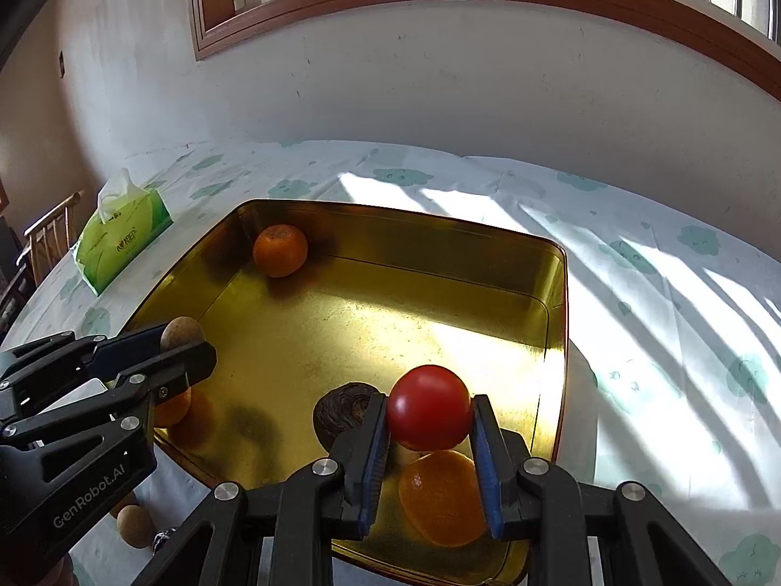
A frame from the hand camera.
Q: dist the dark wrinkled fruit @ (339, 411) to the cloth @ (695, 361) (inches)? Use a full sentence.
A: Taking depth into account, the dark wrinkled fruit @ (339, 411) and the cloth @ (695, 361) are 9.1 in apart.
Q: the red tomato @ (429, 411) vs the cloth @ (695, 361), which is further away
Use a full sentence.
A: Of the red tomato @ (429, 411) and the cloth @ (695, 361), the one sitting further away is the cloth.
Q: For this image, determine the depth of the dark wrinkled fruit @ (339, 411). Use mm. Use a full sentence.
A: Looking through the camera, the dark wrinkled fruit @ (339, 411) is about 139 mm away.
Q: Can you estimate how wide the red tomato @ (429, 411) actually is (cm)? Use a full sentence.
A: Measured across, the red tomato @ (429, 411) comes to 2.8 cm.
